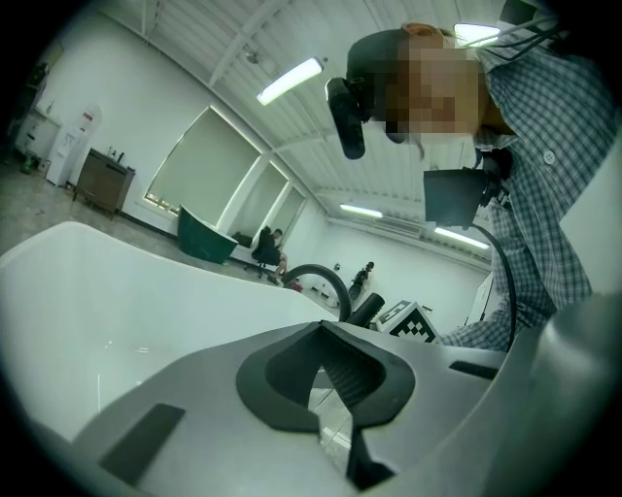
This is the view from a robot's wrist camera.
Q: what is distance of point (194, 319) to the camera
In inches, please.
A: approximately 23.0 inches
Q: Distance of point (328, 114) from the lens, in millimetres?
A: approximately 1928 millimetres
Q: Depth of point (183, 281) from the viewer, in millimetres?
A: approximately 541 millimetres
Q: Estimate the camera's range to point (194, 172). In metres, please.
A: approximately 2.321 metres
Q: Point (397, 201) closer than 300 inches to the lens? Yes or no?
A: yes
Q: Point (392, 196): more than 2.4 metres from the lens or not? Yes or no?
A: yes
